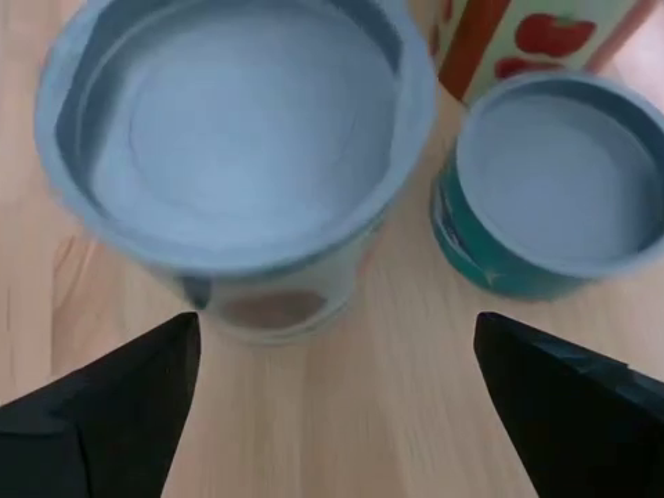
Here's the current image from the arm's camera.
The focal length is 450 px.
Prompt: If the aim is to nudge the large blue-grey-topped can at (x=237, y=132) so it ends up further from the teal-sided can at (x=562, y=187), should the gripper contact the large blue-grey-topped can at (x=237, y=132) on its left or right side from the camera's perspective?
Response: right

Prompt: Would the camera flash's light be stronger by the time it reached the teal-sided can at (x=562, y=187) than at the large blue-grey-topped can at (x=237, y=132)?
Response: no

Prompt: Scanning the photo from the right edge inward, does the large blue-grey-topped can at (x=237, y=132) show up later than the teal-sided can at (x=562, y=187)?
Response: yes

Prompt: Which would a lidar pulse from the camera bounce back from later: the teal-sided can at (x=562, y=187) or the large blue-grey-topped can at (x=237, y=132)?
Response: the teal-sided can

